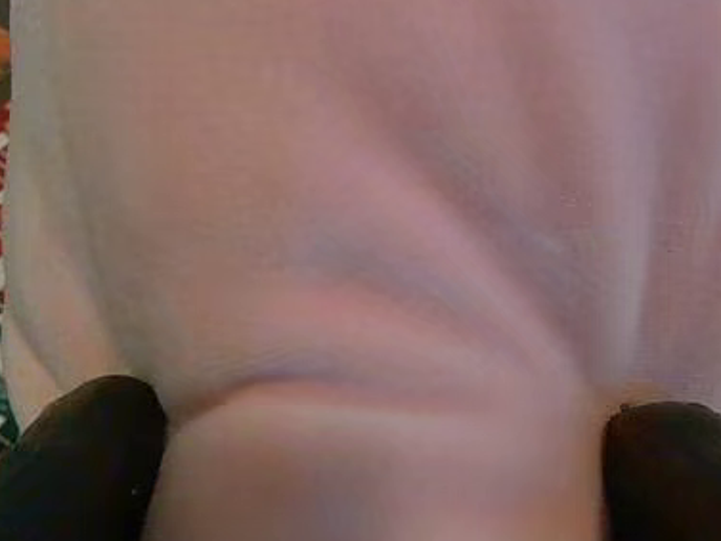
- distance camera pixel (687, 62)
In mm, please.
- Roughly 86 millimeters from the viewpoint.
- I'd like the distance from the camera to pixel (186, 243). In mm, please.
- Its depth is about 80 millimeters.
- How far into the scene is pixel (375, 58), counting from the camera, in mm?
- The camera is 78 millimeters from pixel (375, 58).
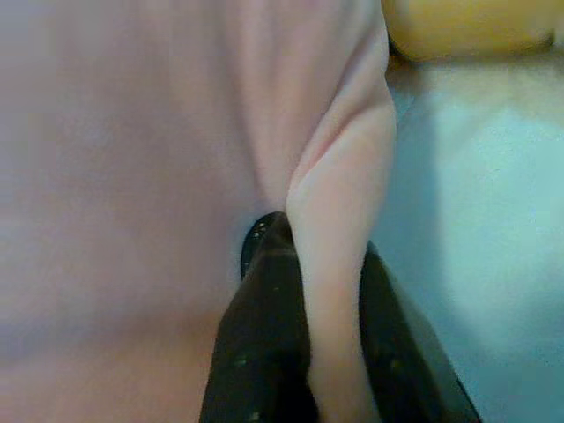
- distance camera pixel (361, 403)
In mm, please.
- Roughly 55 millimeters from the viewpoint.
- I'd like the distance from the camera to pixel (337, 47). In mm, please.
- Its depth is about 95 millimeters.
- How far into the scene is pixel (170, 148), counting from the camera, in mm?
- The camera is 86 millimeters from pixel (170, 148).
